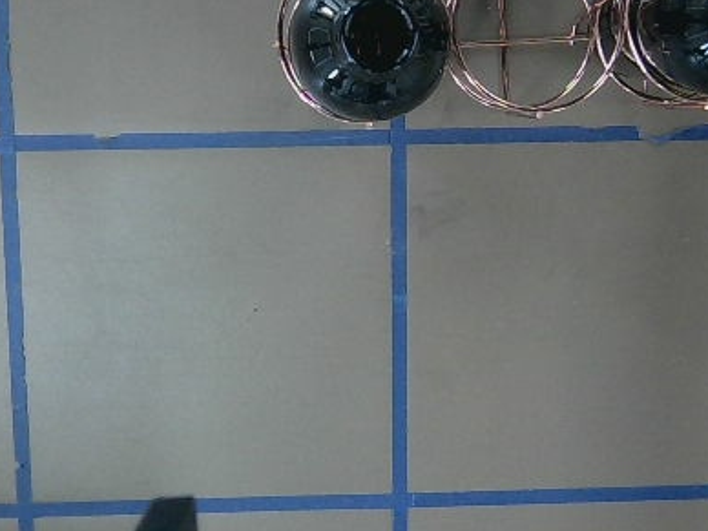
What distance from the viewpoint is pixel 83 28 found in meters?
0.517

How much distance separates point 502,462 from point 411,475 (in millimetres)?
60

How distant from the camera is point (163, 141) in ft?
1.733

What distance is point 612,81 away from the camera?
1.689 feet

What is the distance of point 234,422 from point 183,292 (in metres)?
0.091

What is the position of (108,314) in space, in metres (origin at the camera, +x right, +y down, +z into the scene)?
(-0.156, 0.031, 0.550)

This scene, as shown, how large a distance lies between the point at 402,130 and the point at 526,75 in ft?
0.278

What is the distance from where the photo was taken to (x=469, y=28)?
20.08 inches

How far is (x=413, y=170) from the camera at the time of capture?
0.529 metres

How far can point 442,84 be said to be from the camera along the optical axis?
51.8cm

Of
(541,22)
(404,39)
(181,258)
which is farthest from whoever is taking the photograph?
(181,258)

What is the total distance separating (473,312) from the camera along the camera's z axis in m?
0.545

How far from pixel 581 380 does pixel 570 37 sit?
22.1 centimetres

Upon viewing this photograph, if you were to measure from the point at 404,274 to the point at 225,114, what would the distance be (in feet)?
0.497

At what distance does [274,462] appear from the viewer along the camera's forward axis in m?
0.565

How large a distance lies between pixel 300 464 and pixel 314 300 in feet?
0.359

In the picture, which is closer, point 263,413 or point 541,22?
point 541,22

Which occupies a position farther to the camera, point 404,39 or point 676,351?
point 676,351

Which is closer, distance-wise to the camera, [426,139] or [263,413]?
[426,139]

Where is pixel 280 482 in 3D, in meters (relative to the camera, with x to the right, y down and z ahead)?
(-0.048, 0.141, 0.568)

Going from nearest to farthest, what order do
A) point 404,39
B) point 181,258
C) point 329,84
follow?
1. point 404,39
2. point 329,84
3. point 181,258

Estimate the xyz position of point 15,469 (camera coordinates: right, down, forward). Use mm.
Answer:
(-219, 131, 569)

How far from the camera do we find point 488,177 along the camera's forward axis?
0.529 m
